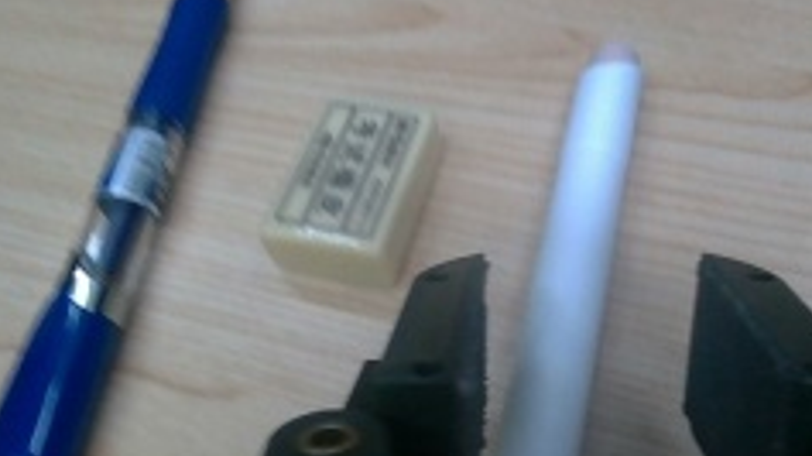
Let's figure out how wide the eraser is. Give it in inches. 0.9 inches
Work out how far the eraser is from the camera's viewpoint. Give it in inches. 5.0 inches
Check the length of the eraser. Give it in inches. 1.3 inches
